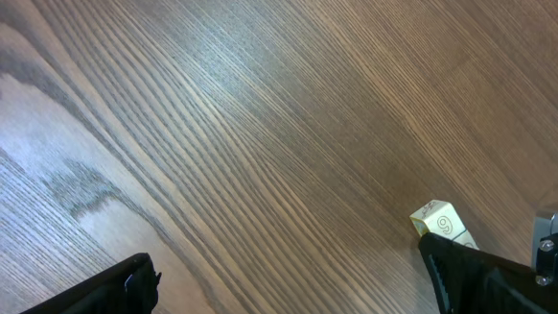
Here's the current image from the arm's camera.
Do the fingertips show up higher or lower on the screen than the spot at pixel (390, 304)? higher
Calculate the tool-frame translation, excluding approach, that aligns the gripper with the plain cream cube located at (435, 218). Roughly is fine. right 11 cm / down 9 cm
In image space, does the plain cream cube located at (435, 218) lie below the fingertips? no
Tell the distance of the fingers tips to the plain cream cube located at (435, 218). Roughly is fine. 21 cm
